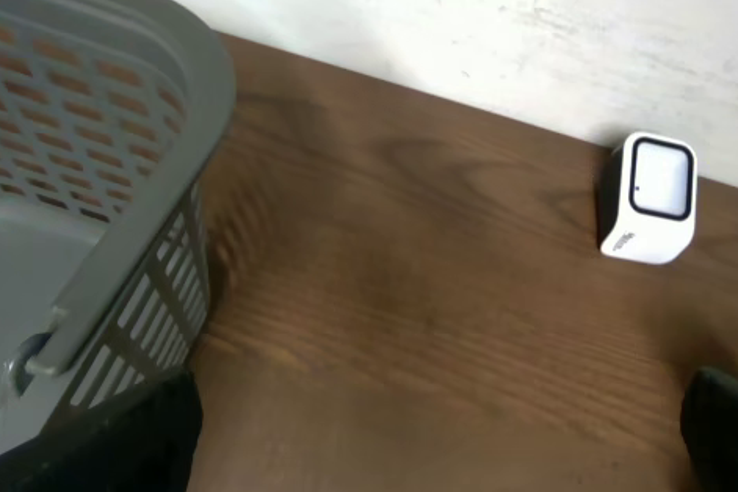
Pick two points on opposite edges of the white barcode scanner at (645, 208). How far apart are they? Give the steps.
True span ≈ 14.0 cm
Edges: (643, 262), (649, 133)
Apparent span = sqrt((649 - 643)^2 + (262 - 133)^2) = 129 px
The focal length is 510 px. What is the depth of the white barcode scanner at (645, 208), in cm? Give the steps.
Distance from the camera = focal length * true span / apparent span = 510 * 14.0 / 129 = 55.3 cm
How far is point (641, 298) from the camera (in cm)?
55.2
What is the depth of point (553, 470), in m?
0.45
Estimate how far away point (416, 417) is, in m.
0.45
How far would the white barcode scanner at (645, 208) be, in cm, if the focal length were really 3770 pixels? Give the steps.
Distance from the camera = focal length * true span / apparent span = 3770 * 14.0 / 129 = 409.1 cm
